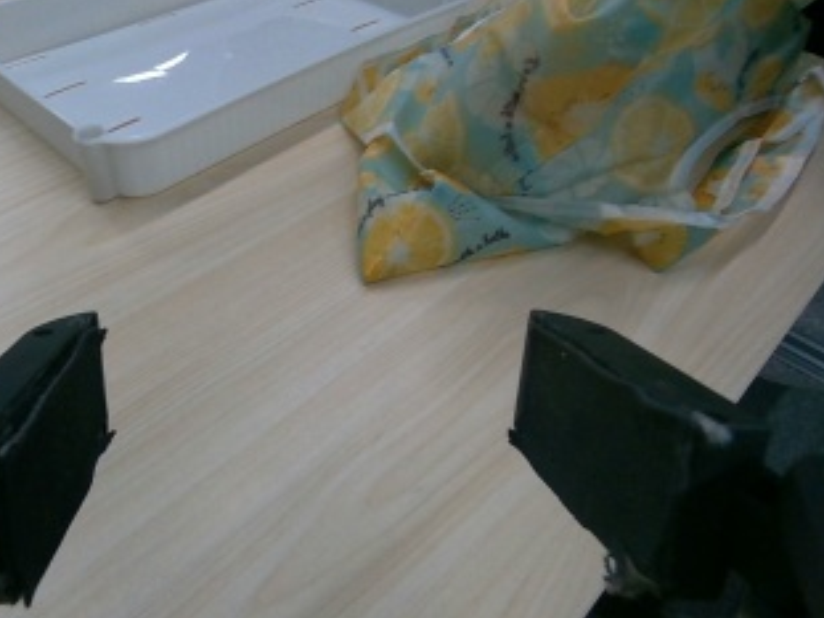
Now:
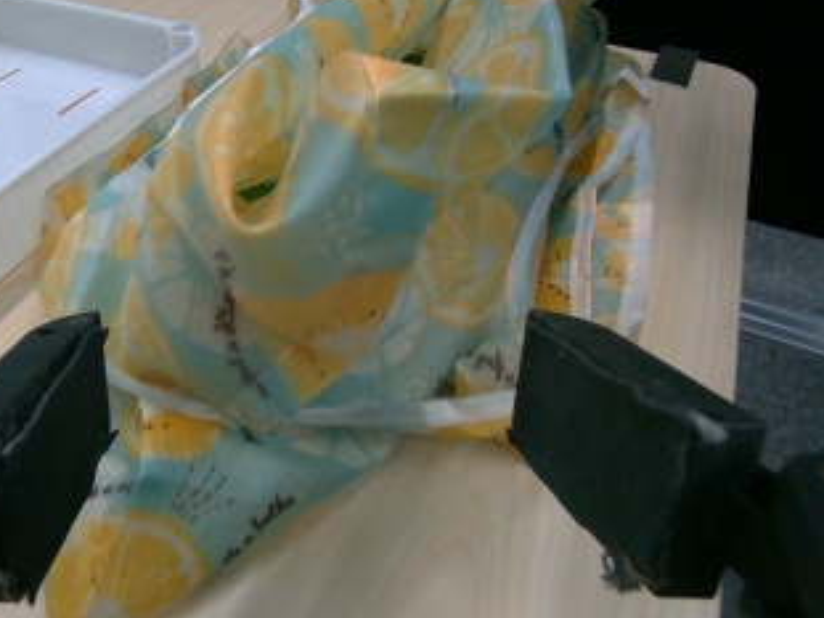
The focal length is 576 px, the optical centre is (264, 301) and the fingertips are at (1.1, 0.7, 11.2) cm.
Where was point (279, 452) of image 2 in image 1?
[504, 211]
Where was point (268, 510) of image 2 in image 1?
[495, 234]
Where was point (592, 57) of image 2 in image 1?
[786, 44]
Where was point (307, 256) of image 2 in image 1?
[593, 43]
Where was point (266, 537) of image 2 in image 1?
[488, 252]
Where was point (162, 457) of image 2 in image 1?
[447, 182]
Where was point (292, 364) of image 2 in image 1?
[542, 138]
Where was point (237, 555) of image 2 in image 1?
[470, 255]
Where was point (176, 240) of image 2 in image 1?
[497, 57]
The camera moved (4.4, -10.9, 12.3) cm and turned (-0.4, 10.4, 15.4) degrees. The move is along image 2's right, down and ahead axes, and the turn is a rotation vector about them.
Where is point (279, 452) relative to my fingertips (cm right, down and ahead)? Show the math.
Match in image 1: (504, 211)
Lens distortion: small
Corrected for the turn = (504, 211) rotated by (0.4, -10.4, -15.4) degrees = (359, 168)
Shift in y = 168 - 452 = -284 px
Pixels from centre = 168 - 301 = -133 px
Depth = (focal length · move down - pixels from centre · move ahead) / shift = (576 · (-10.9) - (-133) · 12.3) / (-284) = (-6278.4 - (-1635.9)) / (-284) = -4642.5 / (-284) = 16.3 cm
Right of the camera = (x - centre x) · depth / focal length = (279 - 264) · 16.3 / 576 = 0.4 cm
Down from the camera = (y - centre y) · depth / focal length = (452 - 301) · 16.3 / 576 = 4.3 cm
Offset = (right, down, depth) - fingertips = (0.4, 4.3, 16.3) - (1.1, 0.7, 11.2) = (-0.7, 3.6, 5.1) cm
If I closed now, would that point be between the fingertips? no
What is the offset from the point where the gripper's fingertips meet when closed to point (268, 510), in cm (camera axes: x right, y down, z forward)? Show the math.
Match in image 1: (495, 234)
Lens distortion: small
Corrected for the turn = (495, 234) rotated by (0.4, -10.4, -15.4) degrees = (357, 191)
Shift in y = 191 - 510 = -319 px
Pixels from centre = 191 - 301 = -110 px
Depth = (focal length · move down - pixels from centre · move ahead) / shift = (576 · (-10.9) - (-110) · 12.3) / (-319) = (-6278.4 - (-1353)) / (-319) = -4925.4 / (-319) = 15.4 cm
Right of the camera = (x - centre x) · depth / focal length = (268 - 264) · 15.4 / 576 = 0.1 cm
Down from the camera = (y - centre y) · depth / focal length = (510 - 301) · 15.4 / 576 = 5.6 cm
Offset = (right, down, depth) - fingertips = (0.1, 5.6, 15.4) - (1.1, 0.7, 11.2) = (-1.0, 4.9, 4.2) cm
If I closed now, would that point be between the fingertips? no
